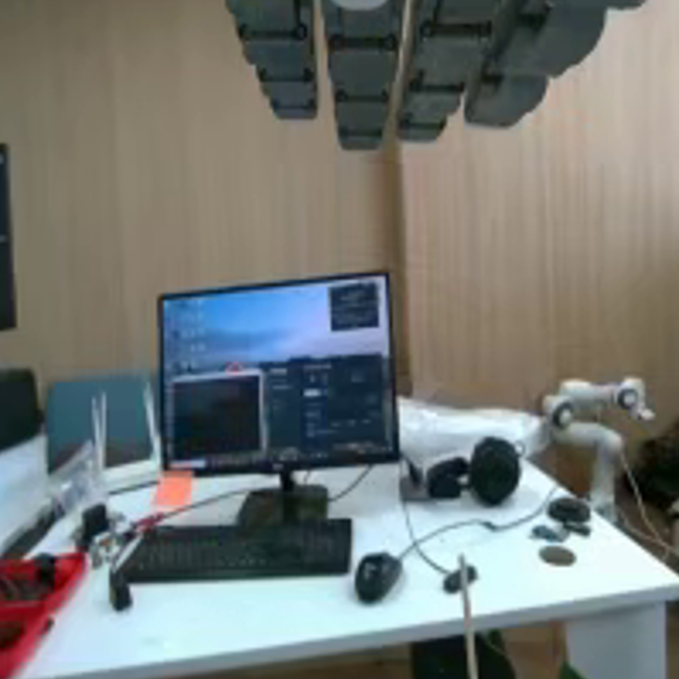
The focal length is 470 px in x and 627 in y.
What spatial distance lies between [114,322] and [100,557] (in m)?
1.881

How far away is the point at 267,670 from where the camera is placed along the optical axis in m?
1.689

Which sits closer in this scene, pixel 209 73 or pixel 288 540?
pixel 288 540

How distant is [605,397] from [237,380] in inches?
85.08

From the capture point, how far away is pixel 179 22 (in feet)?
8.302

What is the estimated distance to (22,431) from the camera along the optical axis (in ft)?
3.741

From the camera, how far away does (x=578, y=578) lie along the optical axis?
75.5 centimetres

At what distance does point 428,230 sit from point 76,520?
1985 mm

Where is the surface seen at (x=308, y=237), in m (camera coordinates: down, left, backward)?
(-0.440, 0.175, -2.658)

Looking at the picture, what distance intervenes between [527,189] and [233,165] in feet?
5.397

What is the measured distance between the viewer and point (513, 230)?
102.19 inches

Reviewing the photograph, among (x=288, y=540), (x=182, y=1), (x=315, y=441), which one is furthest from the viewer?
(x=182, y=1)

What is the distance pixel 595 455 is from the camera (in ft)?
8.051

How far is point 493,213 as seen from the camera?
2572mm

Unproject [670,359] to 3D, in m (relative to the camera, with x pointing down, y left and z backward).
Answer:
(0.092, -1.981, -2.806)

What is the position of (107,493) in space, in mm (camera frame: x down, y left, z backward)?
(298, 597, -1195)

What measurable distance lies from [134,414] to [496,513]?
6.323 ft

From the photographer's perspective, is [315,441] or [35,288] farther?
[35,288]

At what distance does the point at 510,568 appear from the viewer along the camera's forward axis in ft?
2.608

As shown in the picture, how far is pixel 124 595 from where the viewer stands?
0.781 metres

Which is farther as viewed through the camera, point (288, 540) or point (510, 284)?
point (510, 284)

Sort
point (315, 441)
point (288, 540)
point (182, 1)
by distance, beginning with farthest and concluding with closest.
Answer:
point (182, 1) → point (315, 441) → point (288, 540)

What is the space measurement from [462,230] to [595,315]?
0.902 metres
